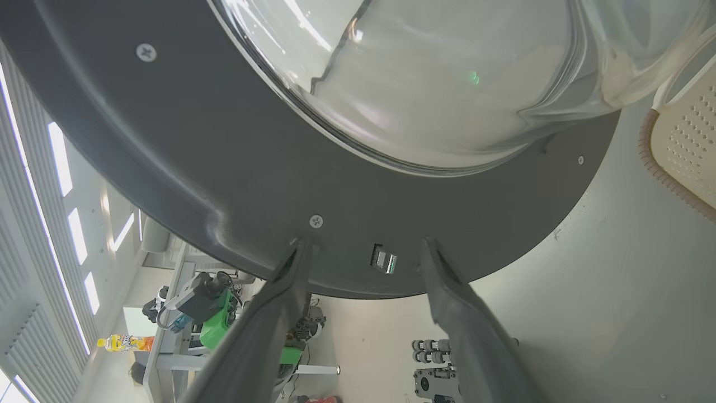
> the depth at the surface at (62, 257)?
9.0 ft
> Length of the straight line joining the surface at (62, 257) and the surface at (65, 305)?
1.7 ft
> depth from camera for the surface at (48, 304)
8.5 ft
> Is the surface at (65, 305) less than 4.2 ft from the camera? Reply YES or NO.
NO
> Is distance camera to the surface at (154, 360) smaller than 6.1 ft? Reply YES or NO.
YES
